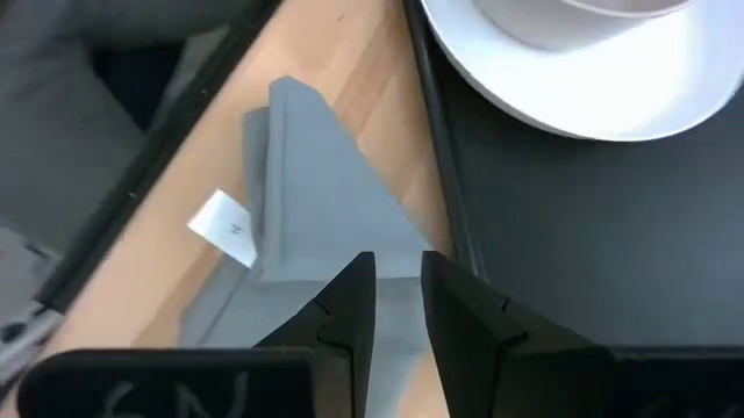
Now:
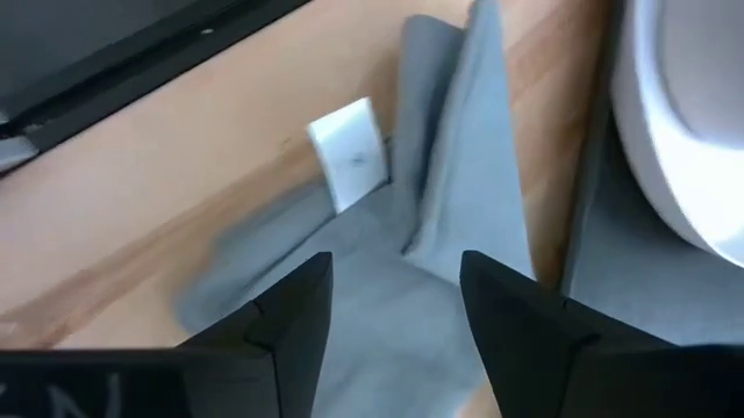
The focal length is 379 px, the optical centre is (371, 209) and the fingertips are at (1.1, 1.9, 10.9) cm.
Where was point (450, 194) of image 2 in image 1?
[286, 224]
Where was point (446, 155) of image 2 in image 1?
[272, 201]
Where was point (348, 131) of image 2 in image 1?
[218, 216]
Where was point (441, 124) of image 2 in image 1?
[266, 183]
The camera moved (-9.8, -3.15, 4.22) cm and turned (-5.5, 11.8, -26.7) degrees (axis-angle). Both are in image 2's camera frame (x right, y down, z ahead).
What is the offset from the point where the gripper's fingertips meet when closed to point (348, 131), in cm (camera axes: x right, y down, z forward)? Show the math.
In image 1: (218, 216)
Lens distortion: small
Without the rotation = (218, 216) rotated by (5.5, -11.8, 26.7) degrees = (142, 82)
Disparity in x = 142 - 348 = -206 px
Pixels from centre = 142 - 371 = -229 px
Depth = (focal length · move right - pixels from centre · move ahead) / disparity = (379 · (-9.8) - (-229) · 4.22) / (-206) = (-3714.2 - (-966.38)) / (-206) = -2747.82 / (-206) = 13.3 cm
Right of the camera = (x - centre x) · depth / focal length = (348 - 371) · 13.3 / 379 = -0.8 cm
Down from the camera = (y - centre y) · depth / focal length = (131 - 209) · 13.3 / 379 = -2.7 cm
From the fingertips = (right, down, depth) - fingertips = (-0.8, -2.7, 13.3) - (1.1, 1.9, 10.9) = (-1.9, -4.6, 2.4) cm
Between the fingers? no
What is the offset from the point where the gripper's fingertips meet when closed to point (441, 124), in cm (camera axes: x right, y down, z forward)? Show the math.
In image 1: (266, 183)
Lens distortion: small
Without the rotation = (266, 183) rotated by (5.5, -11.8, 26.7) degrees = (211, 76)
Disparity in x = 211 - 441 = -230 px
Pixels from centre = 211 - 371 = -160 px
Depth = (focal length · move right - pixels from centre · move ahead) / disparity = (379 · (-9.8) - (-160) · 4.22) / (-230) = (-3714.2 - (-675.2)) / (-230) = -3039 / (-230) = 13.2 cm
Right of the camera = (x - centre x) · depth / focal length = (441 - 371) · 13.2 / 379 = 2.4 cm
Down from the camera = (y - centre y) · depth / focal length = (124 - 209) · 13.2 / 379 = -3.0 cm
From the fingertips = (right, down, depth) - fingertips = (2.4, -3.0, 13.2) - (1.1, 1.9, 10.9) = (1.3, -4.9, 2.3) cm
Between the fingers? no
